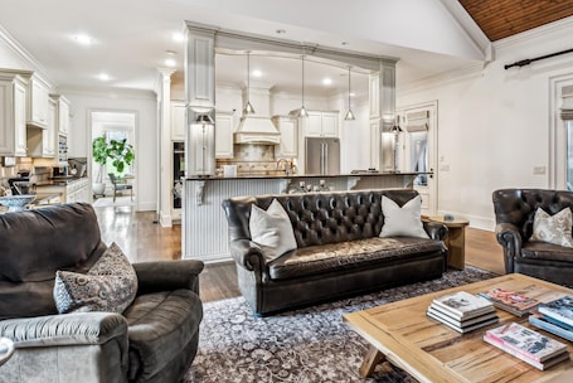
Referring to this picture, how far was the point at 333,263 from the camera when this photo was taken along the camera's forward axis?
306cm

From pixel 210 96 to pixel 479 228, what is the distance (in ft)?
16.1

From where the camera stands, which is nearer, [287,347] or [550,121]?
[287,347]

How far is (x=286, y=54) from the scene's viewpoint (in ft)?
17.1

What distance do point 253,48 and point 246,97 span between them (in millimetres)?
2710

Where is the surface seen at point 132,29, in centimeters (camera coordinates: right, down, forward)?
(-194, -206, 459)

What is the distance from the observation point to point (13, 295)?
5.68 feet

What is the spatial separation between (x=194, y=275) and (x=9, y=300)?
2.84 feet

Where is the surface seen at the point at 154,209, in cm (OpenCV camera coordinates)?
(-320, 41, 911)

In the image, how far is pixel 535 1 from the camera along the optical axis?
15.0 ft

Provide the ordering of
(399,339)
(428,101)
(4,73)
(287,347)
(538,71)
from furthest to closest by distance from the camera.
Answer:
(428,101)
(538,71)
(4,73)
(287,347)
(399,339)

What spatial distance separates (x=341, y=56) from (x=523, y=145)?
10.5 ft

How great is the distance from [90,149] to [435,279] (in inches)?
325

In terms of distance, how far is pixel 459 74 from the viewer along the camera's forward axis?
629cm

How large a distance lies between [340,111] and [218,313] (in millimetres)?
6976

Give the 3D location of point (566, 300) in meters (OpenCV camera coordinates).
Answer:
(1.60, 0.62, 2.00)

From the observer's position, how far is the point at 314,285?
3.03 metres

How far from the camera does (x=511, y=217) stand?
372cm

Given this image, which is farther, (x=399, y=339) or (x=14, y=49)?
(x=14, y=49)

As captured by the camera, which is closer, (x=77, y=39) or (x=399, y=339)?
(x=399, y=339)

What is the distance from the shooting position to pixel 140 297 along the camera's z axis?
218 cm

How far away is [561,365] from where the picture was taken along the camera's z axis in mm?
1508

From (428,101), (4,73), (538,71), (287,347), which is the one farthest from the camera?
(428,101)
